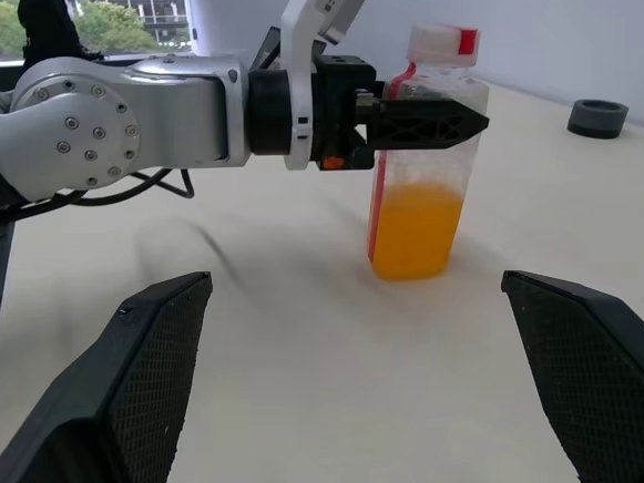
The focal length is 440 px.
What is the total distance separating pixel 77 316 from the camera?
0.274 m

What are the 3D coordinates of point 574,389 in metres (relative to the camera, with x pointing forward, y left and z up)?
(0.077, -0.044, -0.026)

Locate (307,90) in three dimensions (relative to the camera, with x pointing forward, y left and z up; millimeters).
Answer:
(242, 8, 84)

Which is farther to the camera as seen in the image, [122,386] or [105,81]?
[105,81]

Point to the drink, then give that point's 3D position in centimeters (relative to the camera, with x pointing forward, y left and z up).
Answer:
(414, 230), at (29.7, -6.2, 0.7)

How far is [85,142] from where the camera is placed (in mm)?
215

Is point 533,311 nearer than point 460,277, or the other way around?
point 533,311

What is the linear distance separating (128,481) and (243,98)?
21.4 centimetres

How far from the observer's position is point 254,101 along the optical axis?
0.244 metres

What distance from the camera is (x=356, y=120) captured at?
9.77 inches

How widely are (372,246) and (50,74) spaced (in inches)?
8.48

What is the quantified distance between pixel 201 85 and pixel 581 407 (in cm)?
22.0

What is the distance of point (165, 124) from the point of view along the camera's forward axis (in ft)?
0.767

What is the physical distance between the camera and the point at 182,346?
0.269ft

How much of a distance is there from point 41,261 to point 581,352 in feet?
1.185

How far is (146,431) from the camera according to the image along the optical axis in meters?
0.065

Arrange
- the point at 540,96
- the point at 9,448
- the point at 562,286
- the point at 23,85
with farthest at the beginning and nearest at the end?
the point at 540,96 → the point at 23,85 → the point at 562,286 → the point at 9,448

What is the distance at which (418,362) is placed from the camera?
0.245 meters

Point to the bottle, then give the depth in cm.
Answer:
[422,167], 26.9 cm
